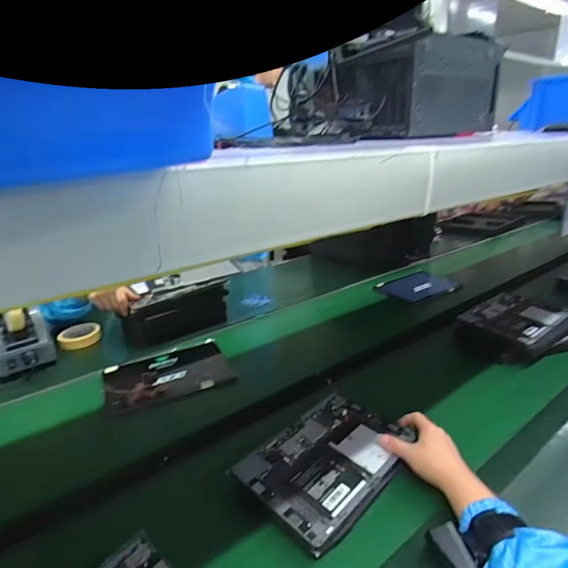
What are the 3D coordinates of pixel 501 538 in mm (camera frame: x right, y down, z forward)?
(243, 284, 441)

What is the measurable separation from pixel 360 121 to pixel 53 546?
918 millimetres

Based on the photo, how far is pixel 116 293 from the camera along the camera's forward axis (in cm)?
92.7

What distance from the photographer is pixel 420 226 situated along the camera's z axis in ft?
4.672

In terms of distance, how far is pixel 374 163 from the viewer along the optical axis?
0.267 m

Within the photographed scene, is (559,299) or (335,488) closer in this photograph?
(335,488)

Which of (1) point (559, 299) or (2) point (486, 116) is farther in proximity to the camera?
(1) point (559, 299)

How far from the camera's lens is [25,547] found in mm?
636

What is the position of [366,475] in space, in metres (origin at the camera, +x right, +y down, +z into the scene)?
(0.118, 0.273, 0.563)

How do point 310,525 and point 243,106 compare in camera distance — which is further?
point 243,106

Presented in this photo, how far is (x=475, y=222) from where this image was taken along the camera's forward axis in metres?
1.767

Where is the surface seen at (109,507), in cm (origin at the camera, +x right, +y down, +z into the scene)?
(-31.8, 40.7, 71.8)

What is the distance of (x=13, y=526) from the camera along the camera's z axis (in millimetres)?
641

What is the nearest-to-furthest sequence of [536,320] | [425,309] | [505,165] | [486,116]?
1. [486,116]
2. [536,320]
3. [425,309]
4. [505,165]

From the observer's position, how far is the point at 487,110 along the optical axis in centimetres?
79.5

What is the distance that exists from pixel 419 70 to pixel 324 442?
637 mm

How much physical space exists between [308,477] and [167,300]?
56.9cm

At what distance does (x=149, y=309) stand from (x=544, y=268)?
1.173 metres

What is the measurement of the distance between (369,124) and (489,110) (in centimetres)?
26.2

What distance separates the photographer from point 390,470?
22.74 inches

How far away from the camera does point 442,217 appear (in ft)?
6.703

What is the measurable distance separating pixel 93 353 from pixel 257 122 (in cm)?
71.3

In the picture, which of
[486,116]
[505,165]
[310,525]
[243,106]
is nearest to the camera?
[310,525]
